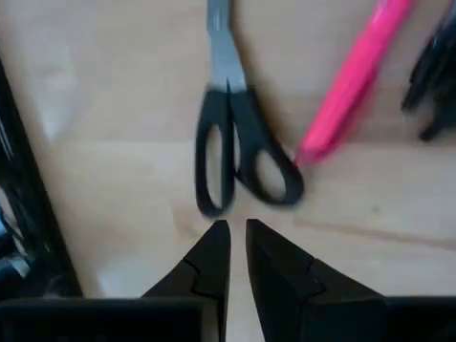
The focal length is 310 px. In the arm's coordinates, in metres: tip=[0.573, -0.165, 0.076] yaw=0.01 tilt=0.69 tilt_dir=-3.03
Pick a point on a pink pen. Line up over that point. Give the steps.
Pink pen: at (355, 77)
Going straight down, the gripper lands at: (304, 176)
Error right in the image ≈ 0.015 m
Error up in the image ≈ 0.048 m
Image right, in the arm's axes = (cos(yaw), sin(yaw)) = (cos(0.01), sin(0.01)) = (1.000, 0.010)
Image up, in the arm's axes = (-sin(yaw), cos(yaw)) = (-0.010, 1.000)
Move = error right × image right + error up × image up = 0.015 × (1.000, 0.010) + 0.048 × (-0.010, 1.000) = (0.015, 0.048) m
New position = tip + move = (0.573, -0.165) + (0.015, 0.048) = (0.588, -0.117) m
Length of the move = √(0.015² + 0.048²) = 0.050 m
Already lined up (within 0.02 m)? 0.050 ≥ 0.02, so no
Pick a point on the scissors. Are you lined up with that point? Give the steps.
Scissors: at (229, 106)
Going straight down, the gripper lands at: (304, 176)
Error right in the image ≈ -0.042 m
Error up in the image ≈ 0.029 m
Image right, in the arm's axes = (cos(yaw), sin(yaw)) = (cos(0.01), sin(0.01)) = (1.000, 0.010)
Image up, in the arm's axes = (-sin(yaw), cos(yaw)) = (-0.010, 1.000)
Move = error right × image right + error up × image up = -0.042 × (1.000, 0.010) + 0.029 × (-0.010, 1.000) = (-0.042, 0.029) m
New position = tip + move = (0.573, -0.165) + (-0.042, 0.029) = (0.531, -0.136) m
Length of the move = √((-0.042)² + 0.029²) = 0.051 m
Lined up (within 0.02 m)? 0.051 ≥ 0.02, so no
